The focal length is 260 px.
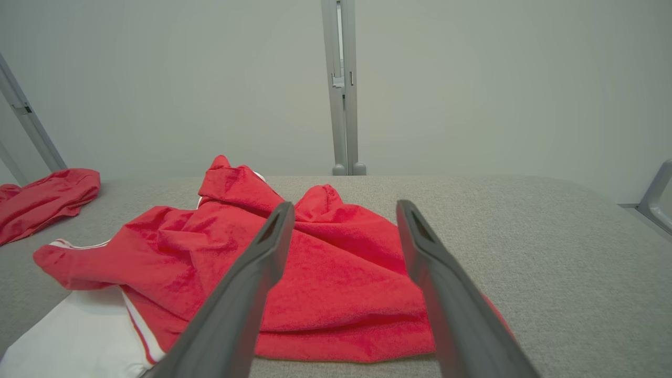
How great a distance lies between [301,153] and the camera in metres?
0.749

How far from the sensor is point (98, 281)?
219 millimetres

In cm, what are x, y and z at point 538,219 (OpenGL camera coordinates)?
(26.3, -4.0, -32.8)

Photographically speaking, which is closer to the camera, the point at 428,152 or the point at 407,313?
the point at 407,313

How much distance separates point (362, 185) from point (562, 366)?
30.5 cm

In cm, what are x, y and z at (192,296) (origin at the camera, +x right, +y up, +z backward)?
(-12.5, -9.5, -22.3)

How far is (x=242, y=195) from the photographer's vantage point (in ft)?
0.900

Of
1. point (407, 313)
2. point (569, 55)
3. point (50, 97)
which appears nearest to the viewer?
point (407, 313)

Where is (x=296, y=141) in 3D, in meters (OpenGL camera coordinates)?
(-0.109, 0.132, -0.731)

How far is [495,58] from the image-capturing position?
0.537m

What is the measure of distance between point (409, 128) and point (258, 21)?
43.7cm

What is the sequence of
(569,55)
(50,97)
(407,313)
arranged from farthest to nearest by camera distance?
(50,97) → (569,55) → (407,313)

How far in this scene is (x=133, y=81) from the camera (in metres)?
0.679

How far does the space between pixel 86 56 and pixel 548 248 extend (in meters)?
1.061

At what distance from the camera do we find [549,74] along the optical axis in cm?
53.3

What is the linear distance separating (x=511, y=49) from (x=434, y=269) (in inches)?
25.22

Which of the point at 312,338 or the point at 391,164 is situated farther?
the point at 391,164

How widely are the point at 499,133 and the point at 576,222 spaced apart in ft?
1.141

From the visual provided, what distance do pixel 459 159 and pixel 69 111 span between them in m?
1.125

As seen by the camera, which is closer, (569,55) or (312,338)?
(312,338)

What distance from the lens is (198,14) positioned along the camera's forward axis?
58.7 cm

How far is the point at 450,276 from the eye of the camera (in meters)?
0.072

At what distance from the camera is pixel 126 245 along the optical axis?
0.831 feet
